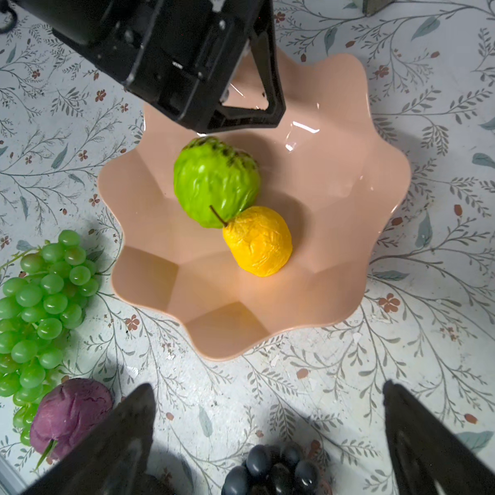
**Of the two upright gridlines in a rule-of-thirds overlay, which one, right or left, is more distant from the fruit bowl near x=333, y=174?**
Left.

**After turning this image 90 degrees to the right, is the fruit bowl near x=333, y=174 in the bottom or top half?**
Bottom.

